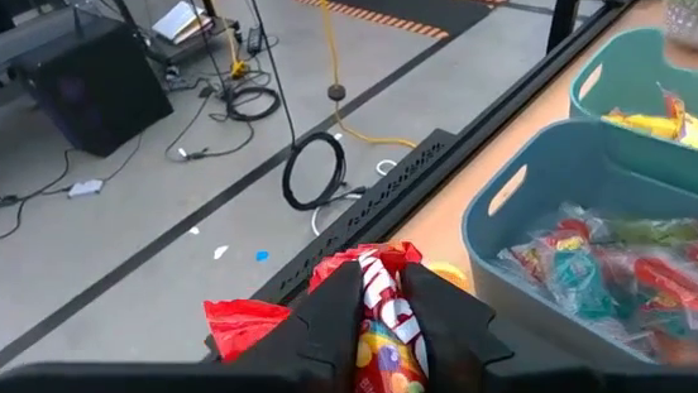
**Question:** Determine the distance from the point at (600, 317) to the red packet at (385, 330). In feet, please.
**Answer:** 0.6 ft

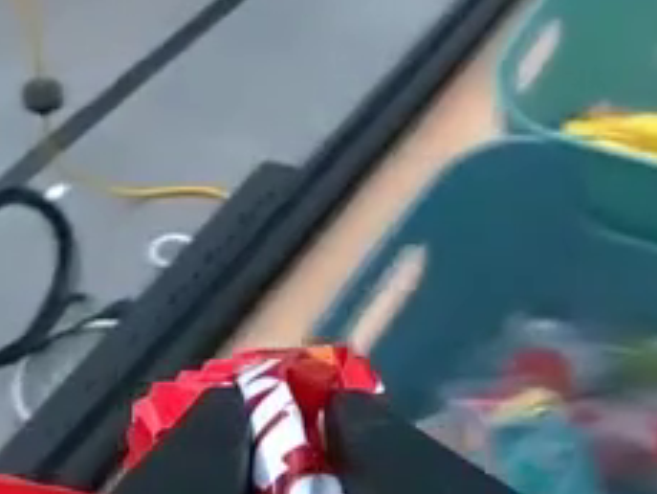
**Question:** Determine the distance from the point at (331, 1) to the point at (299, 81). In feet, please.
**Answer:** 1.1 ft

